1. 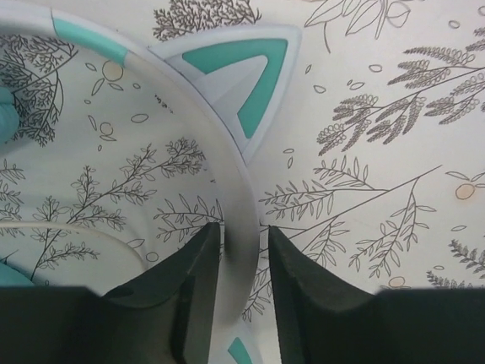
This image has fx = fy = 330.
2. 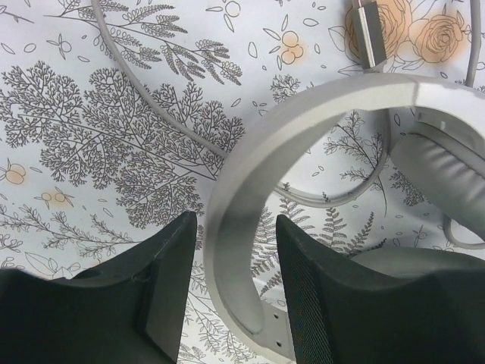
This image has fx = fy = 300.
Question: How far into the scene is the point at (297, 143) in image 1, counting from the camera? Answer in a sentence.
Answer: The distance between the lens and the point at (297, 143) in image 1 is 15.1 centimetres.

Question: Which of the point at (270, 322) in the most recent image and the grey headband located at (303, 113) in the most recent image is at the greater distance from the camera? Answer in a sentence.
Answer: For the point at (270, 322) in the most recent image versus the grey headband located at (303, 113) in the most recent image, the deeper object is the point at (270, 322) in the most recent image.

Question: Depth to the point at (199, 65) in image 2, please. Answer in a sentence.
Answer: The camera depth at the point at (199, 65) in image 2 is 17.6 centimetres.

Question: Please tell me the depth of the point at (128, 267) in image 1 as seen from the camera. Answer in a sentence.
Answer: The range from the camera to the point at (128, 267) in image 1 is 17.2 centimetres.

